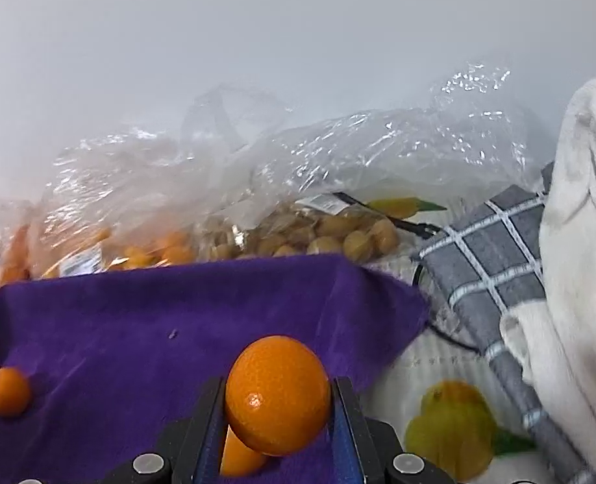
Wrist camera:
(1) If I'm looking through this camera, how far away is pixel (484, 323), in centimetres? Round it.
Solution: Approximately 20 cm.
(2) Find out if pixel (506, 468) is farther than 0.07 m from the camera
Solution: Yes.
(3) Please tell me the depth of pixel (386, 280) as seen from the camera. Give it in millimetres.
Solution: 261 mm or so.
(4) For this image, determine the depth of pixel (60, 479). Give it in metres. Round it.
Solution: Estimated at 0.18 m.
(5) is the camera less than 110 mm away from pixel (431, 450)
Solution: No.
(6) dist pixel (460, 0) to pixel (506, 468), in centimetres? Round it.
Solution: Around 35 cm.
